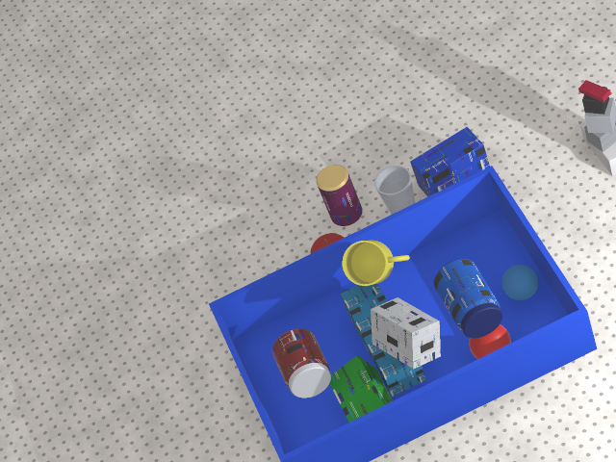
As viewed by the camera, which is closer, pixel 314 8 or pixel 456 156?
pixel 456 156

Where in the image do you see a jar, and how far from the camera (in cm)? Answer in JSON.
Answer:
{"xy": [468, 298], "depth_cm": 320.0}

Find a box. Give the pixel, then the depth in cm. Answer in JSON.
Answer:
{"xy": [405, 332], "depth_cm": 316.7}

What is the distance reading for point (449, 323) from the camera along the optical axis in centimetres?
337.6

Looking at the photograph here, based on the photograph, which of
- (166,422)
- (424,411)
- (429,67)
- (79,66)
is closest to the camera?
(424,411)

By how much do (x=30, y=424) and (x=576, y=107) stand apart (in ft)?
4.114

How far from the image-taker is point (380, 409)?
10.355 ft

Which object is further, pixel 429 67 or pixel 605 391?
pixel 429 67

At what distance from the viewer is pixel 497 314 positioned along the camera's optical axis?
320.7 cm

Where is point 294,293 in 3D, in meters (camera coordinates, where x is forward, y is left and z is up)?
(3.459, 0.027, -0.119)

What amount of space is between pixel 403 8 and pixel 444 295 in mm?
915

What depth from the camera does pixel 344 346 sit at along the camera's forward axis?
3410 millimetres

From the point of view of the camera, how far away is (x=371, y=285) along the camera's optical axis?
338.5 cm

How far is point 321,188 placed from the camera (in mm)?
3512

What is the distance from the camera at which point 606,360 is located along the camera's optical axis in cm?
323.8

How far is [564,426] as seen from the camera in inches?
125.05

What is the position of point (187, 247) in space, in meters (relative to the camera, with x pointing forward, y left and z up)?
(3.671, 0.246, -0.034)

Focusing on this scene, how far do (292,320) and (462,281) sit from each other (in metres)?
0.408

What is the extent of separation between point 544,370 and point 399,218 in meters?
0.413
